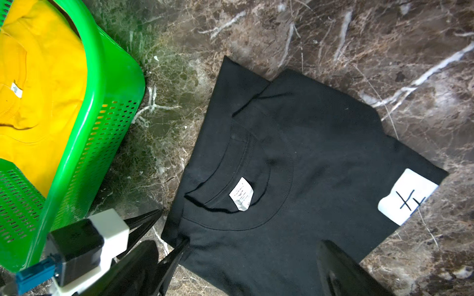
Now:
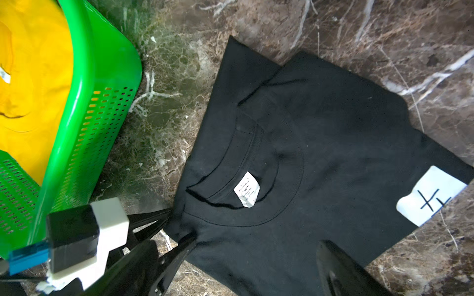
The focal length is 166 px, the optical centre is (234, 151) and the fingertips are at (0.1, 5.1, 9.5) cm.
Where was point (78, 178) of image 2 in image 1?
[81, 186]
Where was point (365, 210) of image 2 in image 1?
[350, 211]
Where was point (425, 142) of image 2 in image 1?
[398, 148]
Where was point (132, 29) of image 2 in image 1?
[137, 49]
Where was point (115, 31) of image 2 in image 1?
[121, 51]
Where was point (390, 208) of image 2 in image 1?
[373, 209]
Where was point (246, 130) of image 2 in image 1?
[239, 139]
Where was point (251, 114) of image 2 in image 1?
[245, 124]
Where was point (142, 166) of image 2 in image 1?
[143, 174]
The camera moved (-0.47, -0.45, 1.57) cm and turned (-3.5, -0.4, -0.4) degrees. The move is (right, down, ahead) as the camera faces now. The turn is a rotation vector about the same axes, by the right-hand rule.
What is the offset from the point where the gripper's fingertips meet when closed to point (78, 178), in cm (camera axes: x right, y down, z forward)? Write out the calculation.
In image 1: (81, 186)
Lens distortion: small
With the camera's turn undone = (81, 186) rotated by (3.5, 0.4, 0.4) degrees = (85, 174)
Disparity in x = 85 - 78 = 7 px, too small to triangulate
Depth ≈ 22.1 cm
Right of the camera ≈ -20.8 cm
Down from the camera ≈ 3.4 cm
From the fingertips = (right, down, depth) - fingertips = (-20.8, 3.4, 22.1) - (0.1, 5.1, 9.5) = (-20.9, -1.7, 12.6) cm
If I closed now, would that point be between the fingertips? no
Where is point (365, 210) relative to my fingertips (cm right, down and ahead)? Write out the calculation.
In image 1: (350, 211)
Lens distortion: small
With the camera's turn undone = (350, 211) rotated by (3.5, 0.4, 0.4) degrees = (349, 201)
Disparity in x = 349 - 365 = -16 px
Pixels from centre = 349 - 234 = 115 px
Depth = (focal length * move right - pixels from centre * move ahead) / disparity = (166 * (-0.47) - 115 * 1.57) / (-16) = (-78.02 - 180.55) / (-16) = -258.57 / (-16) = 16.2 cm
Right of the camera ≈ 12.8 cm
Down from the camera ≈ 5.4 cm
From the fingertips = (right, down, depth) - fingertips = (12.8, 5.4, 16.2) - (0.1, 5.1, 9.5) = (12.7, 0.3, 6.7) cm
If I closed now, would that point be between the fingertips? no
